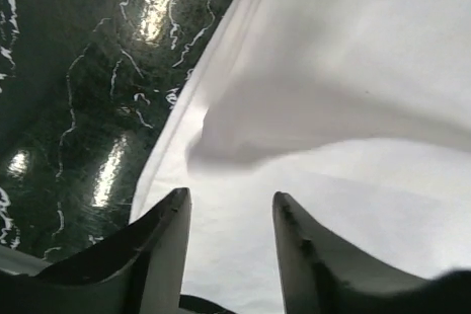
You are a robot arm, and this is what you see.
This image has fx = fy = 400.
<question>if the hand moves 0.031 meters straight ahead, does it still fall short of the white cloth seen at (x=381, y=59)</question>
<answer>Yes.</answer>
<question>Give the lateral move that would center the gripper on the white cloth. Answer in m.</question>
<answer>right 0.07</answer>
